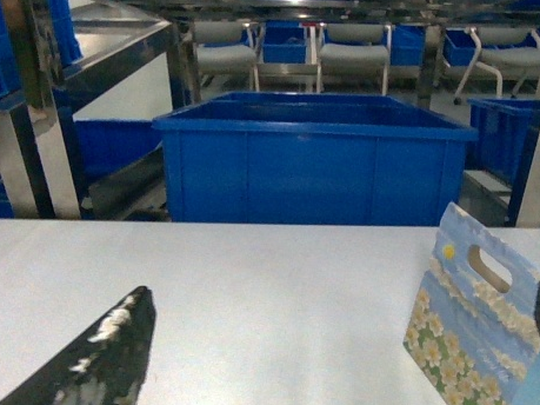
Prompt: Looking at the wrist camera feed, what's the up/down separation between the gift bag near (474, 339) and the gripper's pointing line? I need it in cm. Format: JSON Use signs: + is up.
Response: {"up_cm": -20.9}

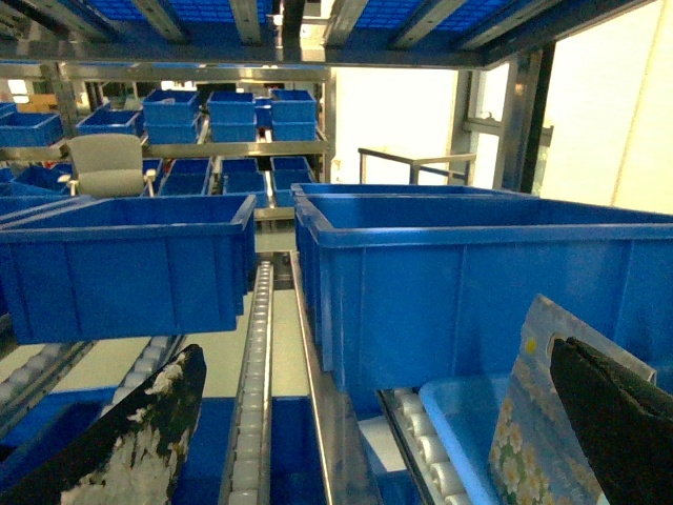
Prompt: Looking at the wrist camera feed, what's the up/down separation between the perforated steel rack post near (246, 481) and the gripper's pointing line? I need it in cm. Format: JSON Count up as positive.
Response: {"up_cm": -26.8}

